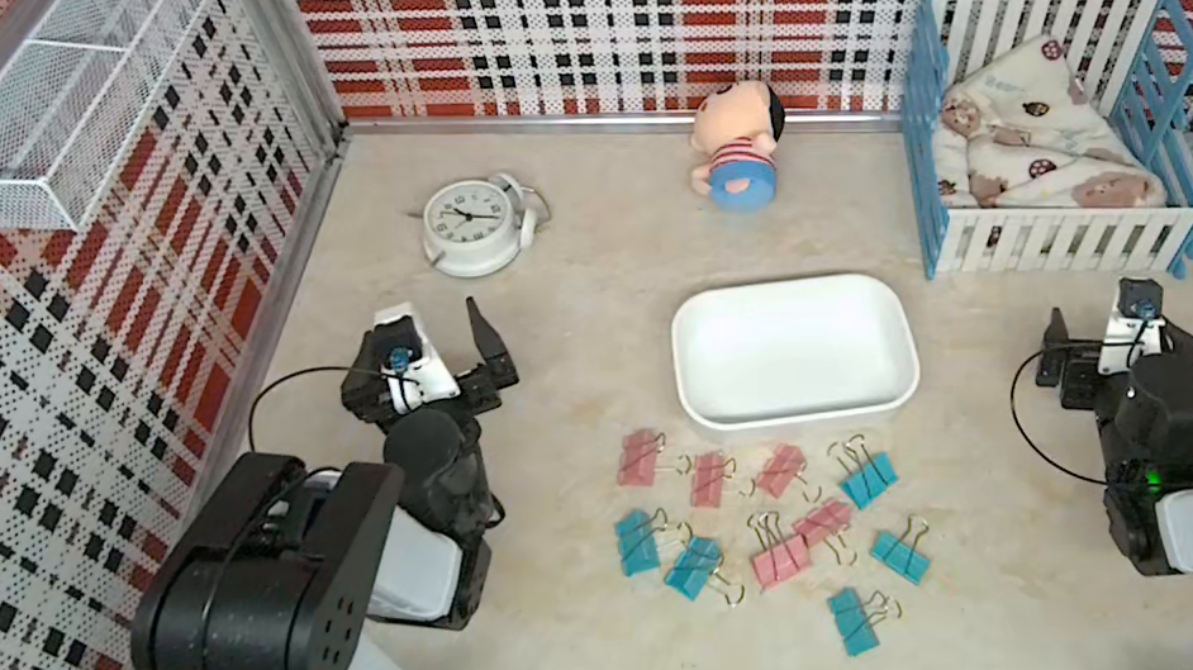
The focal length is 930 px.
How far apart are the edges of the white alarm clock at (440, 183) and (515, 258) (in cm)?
12.6
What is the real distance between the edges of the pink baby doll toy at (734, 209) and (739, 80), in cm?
16.6
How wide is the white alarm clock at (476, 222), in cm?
14.4
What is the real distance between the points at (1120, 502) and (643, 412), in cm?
47.0
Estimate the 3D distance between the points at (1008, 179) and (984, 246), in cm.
11.1
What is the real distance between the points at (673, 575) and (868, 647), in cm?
18.6
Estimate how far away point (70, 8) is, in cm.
74.1
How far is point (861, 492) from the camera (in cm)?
90.6
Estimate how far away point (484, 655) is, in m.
0.82
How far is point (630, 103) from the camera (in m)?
1.29
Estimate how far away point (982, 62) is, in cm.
118.1
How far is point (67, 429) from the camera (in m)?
0.79
